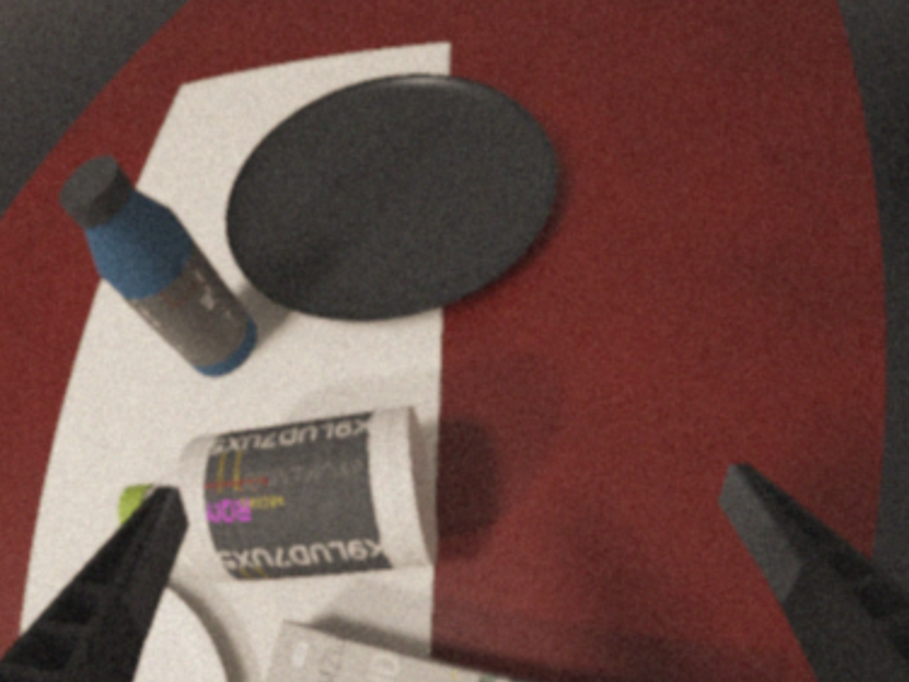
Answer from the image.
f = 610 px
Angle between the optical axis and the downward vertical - 29°
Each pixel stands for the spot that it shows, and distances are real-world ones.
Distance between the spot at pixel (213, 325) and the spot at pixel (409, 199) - 14.6 centimetres
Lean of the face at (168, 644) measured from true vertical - 88°
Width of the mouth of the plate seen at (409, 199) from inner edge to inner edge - 21.0 centimetres
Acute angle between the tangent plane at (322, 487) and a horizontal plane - 10°
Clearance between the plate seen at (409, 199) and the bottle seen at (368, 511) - 6.4 centimetres
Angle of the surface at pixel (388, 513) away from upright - 58°
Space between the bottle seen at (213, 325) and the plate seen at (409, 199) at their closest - 1.1 centimetres
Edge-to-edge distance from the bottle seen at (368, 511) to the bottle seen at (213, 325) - 5.4 centimetres
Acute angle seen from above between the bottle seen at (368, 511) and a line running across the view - 7°
